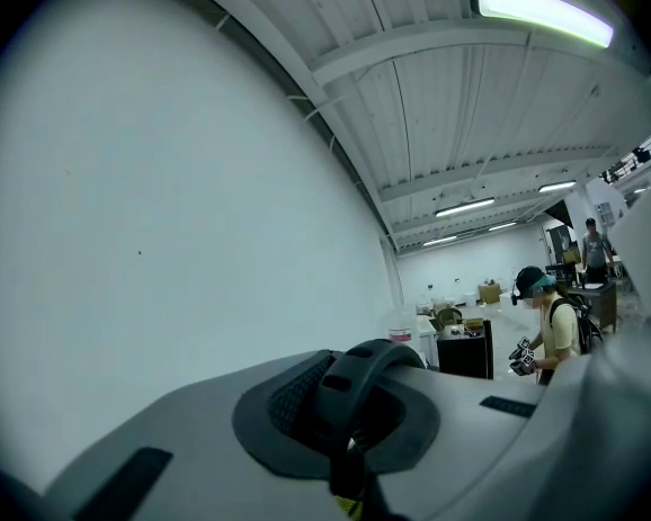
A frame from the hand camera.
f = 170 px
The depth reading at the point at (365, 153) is 1.5 metres.
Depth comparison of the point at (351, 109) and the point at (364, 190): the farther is the point at (364, 190).
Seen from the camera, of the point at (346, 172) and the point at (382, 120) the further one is the point at (346, 172).
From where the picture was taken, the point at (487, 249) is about 3.5 metres away.
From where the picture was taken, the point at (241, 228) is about 0.4 metres away.
